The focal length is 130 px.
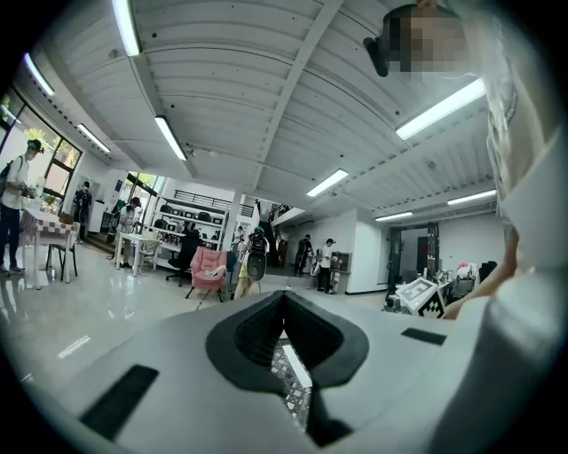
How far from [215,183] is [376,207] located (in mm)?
5077

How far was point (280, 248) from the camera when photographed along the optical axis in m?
5.289

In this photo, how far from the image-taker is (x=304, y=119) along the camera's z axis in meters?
1.564

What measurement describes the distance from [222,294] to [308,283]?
2.863 metres

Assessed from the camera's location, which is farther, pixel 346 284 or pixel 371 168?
pixel 346 284

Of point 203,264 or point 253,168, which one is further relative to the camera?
point 253,168

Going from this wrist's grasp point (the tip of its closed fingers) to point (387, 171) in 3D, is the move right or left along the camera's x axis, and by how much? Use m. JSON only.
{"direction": "right", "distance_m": 1.933}

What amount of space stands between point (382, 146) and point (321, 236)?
3784 mm

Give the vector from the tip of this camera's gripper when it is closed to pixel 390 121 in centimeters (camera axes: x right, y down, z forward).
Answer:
(141.7, -145.9, 109.4)

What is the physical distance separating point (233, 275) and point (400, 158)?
438.9 centimetres

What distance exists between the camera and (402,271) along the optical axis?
418.5 centimetres

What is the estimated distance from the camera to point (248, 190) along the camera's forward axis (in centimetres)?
392.6

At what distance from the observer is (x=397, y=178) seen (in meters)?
2.283

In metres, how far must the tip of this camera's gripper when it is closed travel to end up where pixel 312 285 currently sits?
4.752

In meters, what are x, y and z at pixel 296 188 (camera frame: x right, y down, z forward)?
(0.377, -1.075, 3.645)

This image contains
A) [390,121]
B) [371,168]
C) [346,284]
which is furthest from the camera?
[346,284]

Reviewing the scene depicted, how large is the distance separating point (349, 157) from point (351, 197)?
151.3 centimetres

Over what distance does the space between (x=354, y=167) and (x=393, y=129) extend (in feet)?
3.486

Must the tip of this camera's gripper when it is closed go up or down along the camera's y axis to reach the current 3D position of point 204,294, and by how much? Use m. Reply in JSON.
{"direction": "down", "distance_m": 1.248}

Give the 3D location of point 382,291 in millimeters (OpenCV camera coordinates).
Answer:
(3737, 2451, 4114)

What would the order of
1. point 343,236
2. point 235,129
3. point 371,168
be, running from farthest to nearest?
point 343,236 → point 371,168 → point 235,129

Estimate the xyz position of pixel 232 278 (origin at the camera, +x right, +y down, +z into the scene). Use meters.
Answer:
(-1.313, 1.363, 3.246)

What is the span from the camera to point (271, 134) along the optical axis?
1.744 metres

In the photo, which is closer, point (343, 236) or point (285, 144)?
point (285, 144)

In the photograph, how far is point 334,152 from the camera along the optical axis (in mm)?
2093

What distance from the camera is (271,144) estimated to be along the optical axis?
215.3cm

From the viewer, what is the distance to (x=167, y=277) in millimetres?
2190
